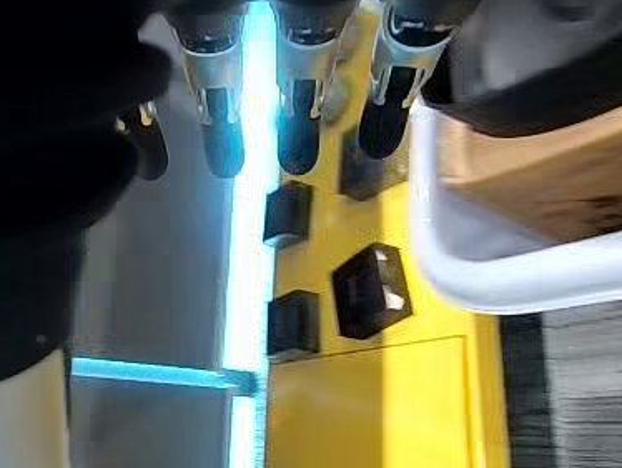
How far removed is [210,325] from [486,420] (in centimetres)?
72.4

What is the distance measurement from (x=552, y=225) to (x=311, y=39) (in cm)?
24.5

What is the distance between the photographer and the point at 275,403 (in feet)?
2.931

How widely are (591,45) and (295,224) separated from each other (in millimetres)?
717

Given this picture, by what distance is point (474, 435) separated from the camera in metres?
0.595

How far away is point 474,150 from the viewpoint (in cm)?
28.8

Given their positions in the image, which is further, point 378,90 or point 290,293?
point 290,293

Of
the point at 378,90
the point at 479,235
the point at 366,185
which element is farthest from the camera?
the point at 366,185

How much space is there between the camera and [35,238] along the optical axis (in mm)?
61

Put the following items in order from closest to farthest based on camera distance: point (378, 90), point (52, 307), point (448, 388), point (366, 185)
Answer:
point (52, 307)
point (378, 90)
point (448, 388)
point (366, 185)

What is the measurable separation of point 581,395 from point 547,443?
8.1 centimetres

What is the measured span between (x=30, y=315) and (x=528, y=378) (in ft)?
2.594

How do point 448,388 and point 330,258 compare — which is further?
point 330,258

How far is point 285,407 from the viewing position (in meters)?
0.867

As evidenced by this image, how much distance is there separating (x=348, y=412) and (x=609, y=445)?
1.067 ft

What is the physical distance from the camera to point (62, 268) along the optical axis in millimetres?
69

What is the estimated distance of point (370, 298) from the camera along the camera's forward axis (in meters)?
0.700

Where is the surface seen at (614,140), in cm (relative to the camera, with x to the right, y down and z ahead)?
(13.4, -4.1, 24.0)

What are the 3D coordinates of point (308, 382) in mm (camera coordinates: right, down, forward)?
(-6, 246, 828)

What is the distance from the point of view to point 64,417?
0.092m

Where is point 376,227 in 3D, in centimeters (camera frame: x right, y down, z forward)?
(9.7, -0.9, 77.8)

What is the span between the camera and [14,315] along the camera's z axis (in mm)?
67
